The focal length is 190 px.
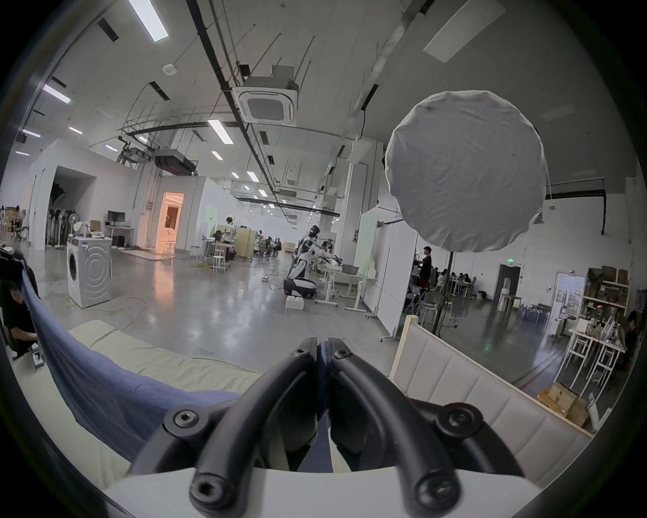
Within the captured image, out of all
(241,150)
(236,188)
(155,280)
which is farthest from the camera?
(236,188)

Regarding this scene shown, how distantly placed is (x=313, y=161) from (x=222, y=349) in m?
7.19

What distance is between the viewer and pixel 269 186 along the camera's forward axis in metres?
7.01

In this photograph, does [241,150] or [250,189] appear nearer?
[241,150]

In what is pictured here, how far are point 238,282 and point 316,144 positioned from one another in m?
5.22

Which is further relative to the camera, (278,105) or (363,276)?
(363,276)

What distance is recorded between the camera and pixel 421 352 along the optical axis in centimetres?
76.4

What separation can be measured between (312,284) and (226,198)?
520.7 centimetres

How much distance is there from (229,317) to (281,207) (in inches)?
209.16

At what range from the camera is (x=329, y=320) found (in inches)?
120.00

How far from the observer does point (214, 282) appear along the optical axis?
383.2 centimetres

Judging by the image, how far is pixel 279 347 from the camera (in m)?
1.95

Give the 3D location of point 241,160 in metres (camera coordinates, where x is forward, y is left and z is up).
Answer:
(6.329, 3.199, 3.836)

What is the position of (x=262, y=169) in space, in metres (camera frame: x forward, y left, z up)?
(6.179, 2.199, 3.239)

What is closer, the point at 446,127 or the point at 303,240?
the point at 446,127

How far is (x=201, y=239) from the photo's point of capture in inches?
234.55

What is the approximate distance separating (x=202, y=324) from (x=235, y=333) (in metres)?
0.48

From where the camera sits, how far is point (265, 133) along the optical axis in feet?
18.37

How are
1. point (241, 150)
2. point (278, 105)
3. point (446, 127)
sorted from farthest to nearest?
point (241, 150), point (278, 105), point (446, 127)

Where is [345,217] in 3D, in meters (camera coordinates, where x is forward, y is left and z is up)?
(5.816, -0.673, 1.288)

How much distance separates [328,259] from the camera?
177.59 inches

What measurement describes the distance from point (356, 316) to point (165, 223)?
282.00 inches

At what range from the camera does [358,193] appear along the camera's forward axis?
19.112ft
